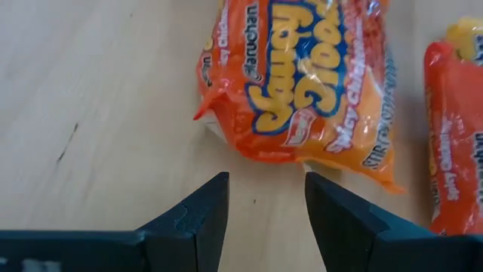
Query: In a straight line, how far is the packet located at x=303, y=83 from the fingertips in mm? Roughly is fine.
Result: 49 millimeters
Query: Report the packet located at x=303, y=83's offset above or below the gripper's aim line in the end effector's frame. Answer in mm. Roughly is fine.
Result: up: 40 millimeters
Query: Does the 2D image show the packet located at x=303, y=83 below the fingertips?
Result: no
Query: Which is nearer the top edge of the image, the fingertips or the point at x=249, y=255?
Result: the fingertips
